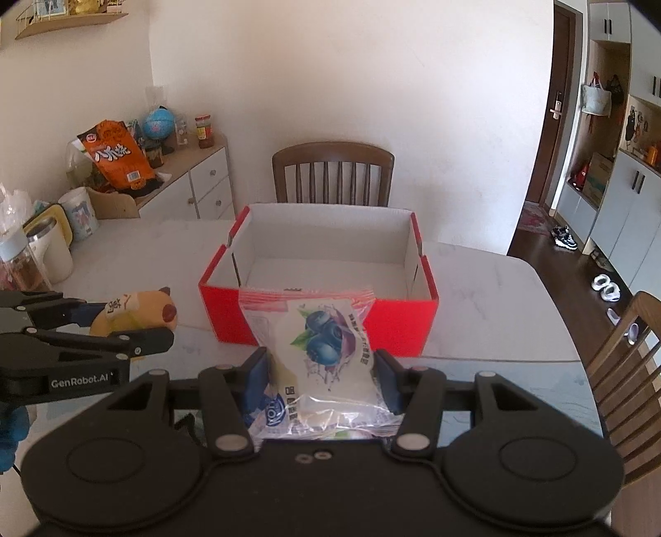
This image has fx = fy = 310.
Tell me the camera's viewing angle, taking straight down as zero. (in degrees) 51
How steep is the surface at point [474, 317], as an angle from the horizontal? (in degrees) 0
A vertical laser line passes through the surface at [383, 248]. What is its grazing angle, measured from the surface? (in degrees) 1
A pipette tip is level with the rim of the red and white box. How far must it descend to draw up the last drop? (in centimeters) 10.4
